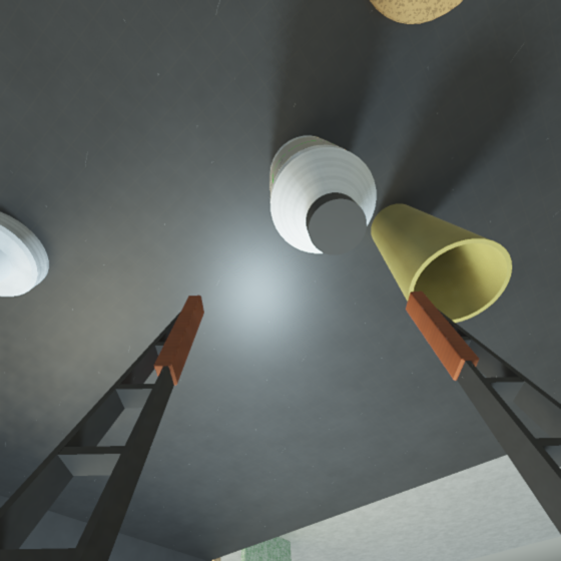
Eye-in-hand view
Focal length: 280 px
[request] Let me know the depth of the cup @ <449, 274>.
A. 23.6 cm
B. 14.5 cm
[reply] A. 23.6 cm
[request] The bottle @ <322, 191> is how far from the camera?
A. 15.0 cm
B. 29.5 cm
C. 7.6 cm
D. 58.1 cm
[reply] A. 15.0 cm
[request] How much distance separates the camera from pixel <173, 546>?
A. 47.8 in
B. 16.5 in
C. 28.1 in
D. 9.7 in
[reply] C. 28.1 in
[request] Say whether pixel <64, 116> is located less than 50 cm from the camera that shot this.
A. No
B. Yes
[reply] B. Yes
